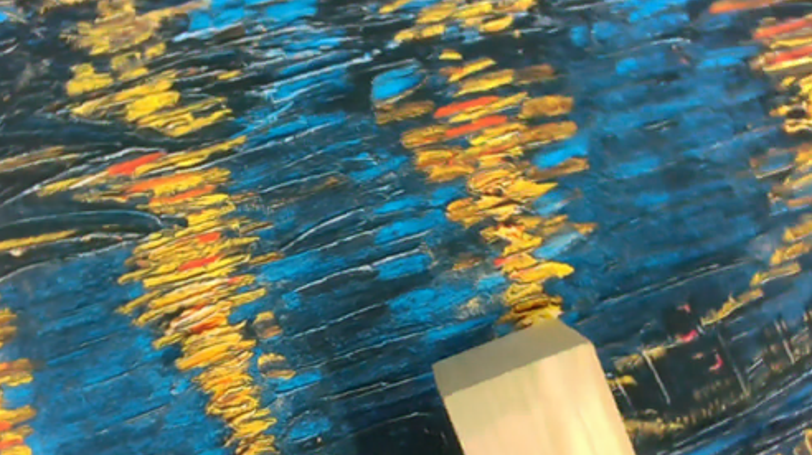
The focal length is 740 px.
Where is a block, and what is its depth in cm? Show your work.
Position in the image: (525, 391)
Endpoints: (465, 454), (613, 397)
Span in pixels = sqrt((613 - 465)^2 + (454 - 397)^2) = 159 px
True span: about 5.9 cm
Distance from the camera = focal length * true span / span in pixels = 740 * 5.9 / 159 = 27.5 cm
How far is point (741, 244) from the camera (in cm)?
32.9
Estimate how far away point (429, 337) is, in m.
0.334
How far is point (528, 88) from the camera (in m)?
0.323
